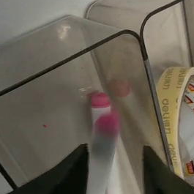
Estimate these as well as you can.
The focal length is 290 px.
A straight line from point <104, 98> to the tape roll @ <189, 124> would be 6cm long.
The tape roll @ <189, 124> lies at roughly 19cm from the camera.
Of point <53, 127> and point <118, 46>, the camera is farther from point <53, 127>.
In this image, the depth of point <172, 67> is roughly 20cm.
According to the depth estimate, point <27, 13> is 16cm from the camera.
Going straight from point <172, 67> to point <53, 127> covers 9cm.
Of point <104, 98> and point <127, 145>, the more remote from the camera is point <127, 145>.
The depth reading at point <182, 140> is 19cm.
